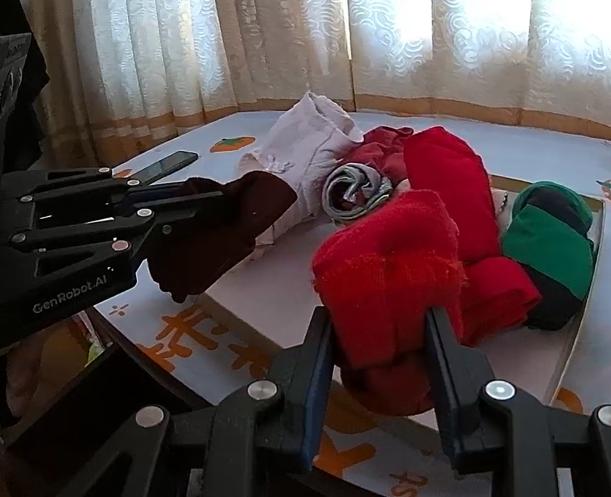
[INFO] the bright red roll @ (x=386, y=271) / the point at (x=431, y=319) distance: 0.7 in
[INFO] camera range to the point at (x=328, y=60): 25.6 in
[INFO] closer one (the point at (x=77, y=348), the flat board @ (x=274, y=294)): the flat board @ (x=274, y=294)
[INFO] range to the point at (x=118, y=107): 45.0 in
